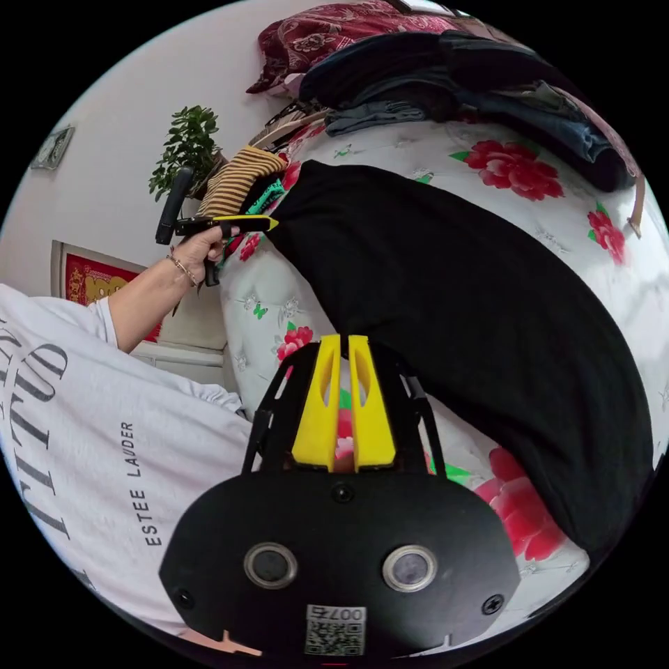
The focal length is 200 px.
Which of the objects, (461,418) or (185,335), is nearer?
(461,418)

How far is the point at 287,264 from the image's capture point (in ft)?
1.155

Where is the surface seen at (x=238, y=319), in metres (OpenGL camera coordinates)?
(-0.224, 0.052, -0.412)

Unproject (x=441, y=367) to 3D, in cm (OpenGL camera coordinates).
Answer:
(9.8, -2.4, -16.8)

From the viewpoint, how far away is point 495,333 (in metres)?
0.147

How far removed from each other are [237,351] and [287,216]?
0.989 ft

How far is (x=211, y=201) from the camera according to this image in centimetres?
38.4

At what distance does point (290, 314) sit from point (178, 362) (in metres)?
2.161

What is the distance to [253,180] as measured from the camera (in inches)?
14.86

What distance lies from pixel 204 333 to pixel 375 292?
2258mm

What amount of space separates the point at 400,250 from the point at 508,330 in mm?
151

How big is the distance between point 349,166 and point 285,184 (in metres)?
0.270

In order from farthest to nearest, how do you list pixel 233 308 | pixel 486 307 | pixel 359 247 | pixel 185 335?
pixel 185 335 > pixel 233 308 > pixel 359 247 > pixel 486 307

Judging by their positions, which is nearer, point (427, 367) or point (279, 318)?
point (427, 367)

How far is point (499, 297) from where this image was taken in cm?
14.8

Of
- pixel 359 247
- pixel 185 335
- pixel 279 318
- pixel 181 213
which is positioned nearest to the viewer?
pixel 359 247

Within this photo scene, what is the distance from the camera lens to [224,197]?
38.0cm

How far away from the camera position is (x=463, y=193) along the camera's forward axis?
7.28 inches

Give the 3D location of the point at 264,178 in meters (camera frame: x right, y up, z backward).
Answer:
(-0.197, 0.446, -0.399)

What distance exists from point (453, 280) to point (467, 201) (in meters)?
0.120

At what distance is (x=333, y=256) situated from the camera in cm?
25.2

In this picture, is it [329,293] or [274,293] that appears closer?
[329,293]

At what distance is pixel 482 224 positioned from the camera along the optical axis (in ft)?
0.534
